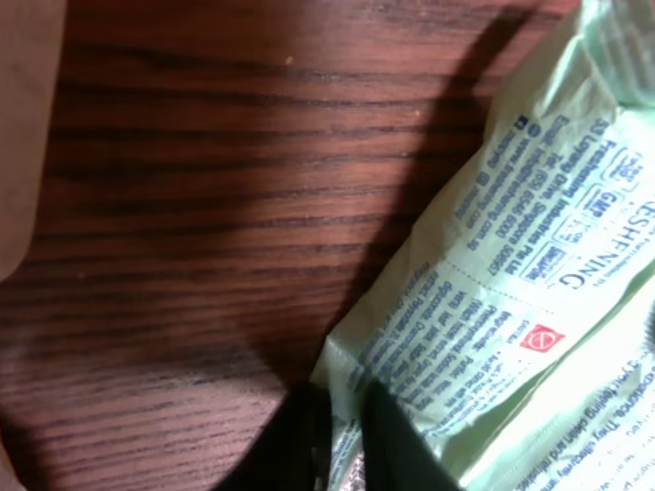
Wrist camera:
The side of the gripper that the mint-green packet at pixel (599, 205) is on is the right.
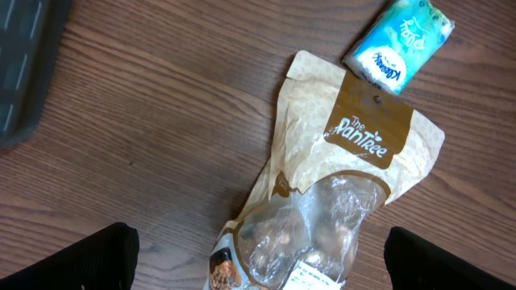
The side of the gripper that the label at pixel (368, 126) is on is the right.
